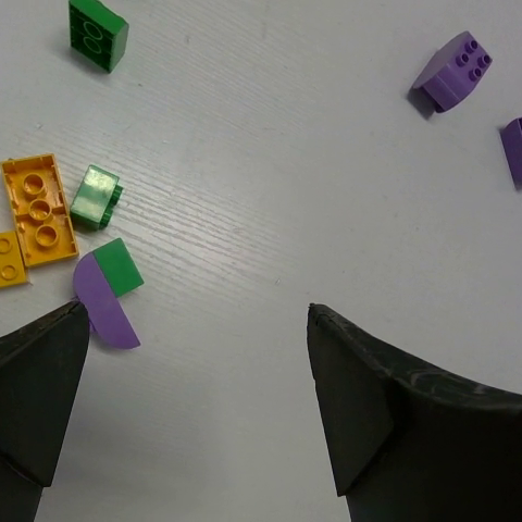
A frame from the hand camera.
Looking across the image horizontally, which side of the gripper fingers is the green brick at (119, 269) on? Left
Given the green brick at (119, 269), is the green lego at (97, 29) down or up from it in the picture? Up
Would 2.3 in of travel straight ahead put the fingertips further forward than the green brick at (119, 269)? No
